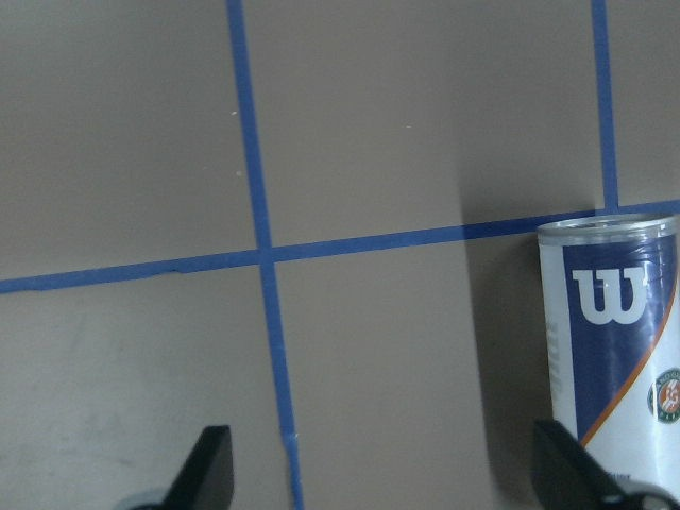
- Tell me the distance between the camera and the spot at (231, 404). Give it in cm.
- Somewhere near 32.8cm.
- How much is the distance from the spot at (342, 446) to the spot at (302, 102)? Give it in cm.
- About 23.0cm apart.
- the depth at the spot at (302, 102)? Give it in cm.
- That's 31.4cm.
